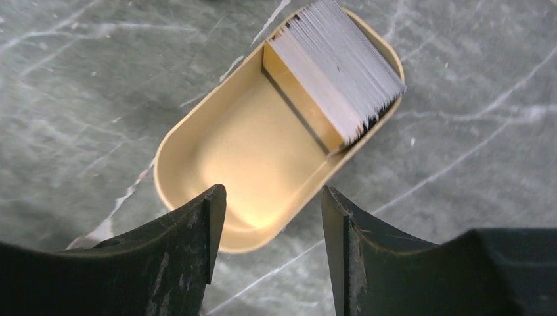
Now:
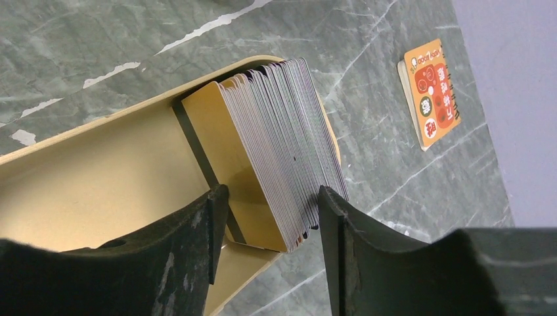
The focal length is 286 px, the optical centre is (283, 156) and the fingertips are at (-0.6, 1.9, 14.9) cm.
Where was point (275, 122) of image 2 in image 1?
[314, 46]
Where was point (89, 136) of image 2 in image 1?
[222, 104]
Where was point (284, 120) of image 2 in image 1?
[321, 42]
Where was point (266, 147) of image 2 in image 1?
[311, 67]
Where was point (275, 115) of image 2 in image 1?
[313, 42]
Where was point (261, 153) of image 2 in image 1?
[308, 72]
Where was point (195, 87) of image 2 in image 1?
[261, 50]
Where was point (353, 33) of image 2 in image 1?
out of view
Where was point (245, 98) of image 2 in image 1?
[287, 40]
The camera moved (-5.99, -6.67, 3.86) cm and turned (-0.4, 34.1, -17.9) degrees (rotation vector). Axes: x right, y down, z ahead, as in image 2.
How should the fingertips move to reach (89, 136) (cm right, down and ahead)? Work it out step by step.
Match in image 1: (222, 104)
Lens distortion: small
Without the rotation = (222, 104) rotated by (0.4, -34.1, 17.9) degrees = (22, 26)
Parallax in y = 26 − 136 = -110 px
Pixels from centre = 26 − 156 = -130 px
Depth = (focal length × move down − pixels from centre × move ahead) / parallax = (286 × (-6.67) − (-130) × 3.86) / (-110) = (-1907.62 − (-501.8)) / (-110) = -1405.82 / (-110) = 12.8 cm
Right of the camera = (x − centre x) × depth / focal length = (89 − 283) × 12.8 / 286 = -8.7 cm
Down from the camera = (y − centre y) × depth / focal length = (136 − 156) × 12.8 / 286 = -0.9 cm
From the fingertips = (right, down, depth) − fingertips = (-8.7, -0.9, 12.8) − (-0.6, 1.9, 14.9) = (-8.1, -2.8, -2.1) cm
Between the fingers? no
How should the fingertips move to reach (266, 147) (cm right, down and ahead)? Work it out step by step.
Match in image 1: (311, 67)
Lens distortion: small
Without the rotation = (311, 67) rotated by (0.4, -34.1, 17.9) degrees = (163, 41)
Parallax in y = 41 − 147 = -106 px
Pixels from centre = 41 − 156 = -115 px
Depth = (focal length × move down − pixels from centre × move ahead) / parallax = (286 × (-6.67) − (-115) × 3.86) / (-106) = (-1907.62 − (-443.9)) / (-106) = -1463.72 / (-106) = 13.8 cm
Right of the camera = (x − centre x) × depth / focal length = (266 − 283) × 13.8 / 286 = -0.8 cm
Down from the camera = (y − centre y) × depth / focal length = (147 − 156) × 13.8 / 286 = -0.4 cm
From the fingertips = (right, down, depth) − fingertips = (-0.8, -0.4, 13.8) − (-0.6, 1.9, 14.9) = (-0.2, -2.3, -1.1) cm
Between the fingers? no
